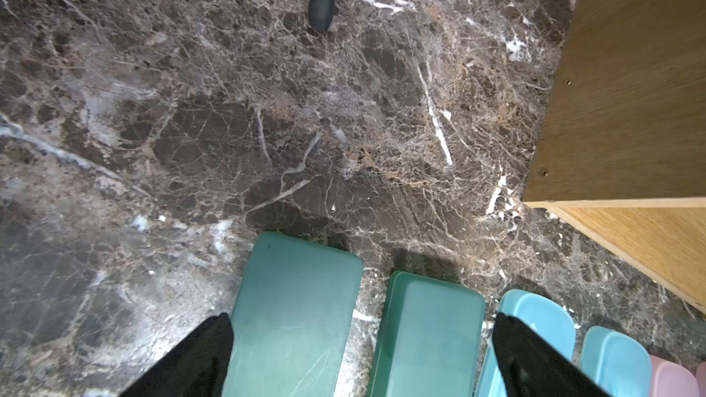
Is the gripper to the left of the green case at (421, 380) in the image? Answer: Yep.
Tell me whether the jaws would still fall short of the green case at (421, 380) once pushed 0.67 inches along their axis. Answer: Yep.
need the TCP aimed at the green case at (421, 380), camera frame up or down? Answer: down
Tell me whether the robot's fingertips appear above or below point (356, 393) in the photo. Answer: Above.
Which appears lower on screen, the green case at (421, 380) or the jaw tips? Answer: The green case at (421, 380).
